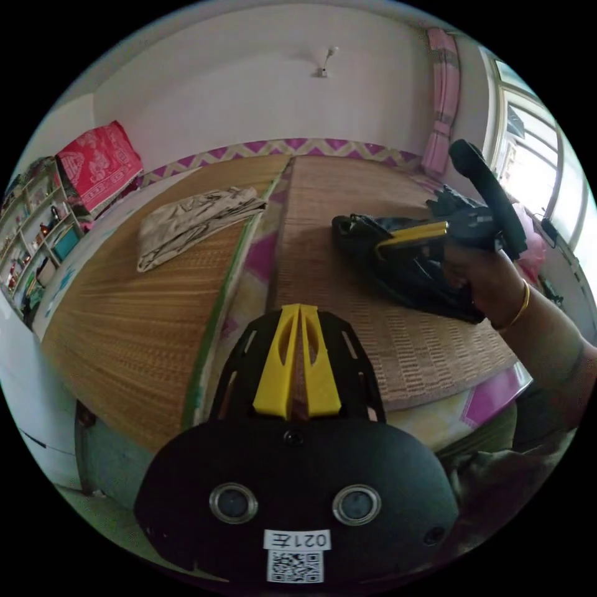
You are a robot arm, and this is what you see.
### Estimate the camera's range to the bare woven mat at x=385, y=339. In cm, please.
26.0 centimeters

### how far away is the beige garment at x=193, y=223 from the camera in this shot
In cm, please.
36.7 centimeters

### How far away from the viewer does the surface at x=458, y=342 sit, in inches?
9.8 inches

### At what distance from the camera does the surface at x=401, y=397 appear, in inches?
8.1 inches

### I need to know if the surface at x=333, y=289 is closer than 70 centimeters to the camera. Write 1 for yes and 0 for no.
1

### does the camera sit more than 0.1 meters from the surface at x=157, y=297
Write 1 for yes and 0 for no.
1

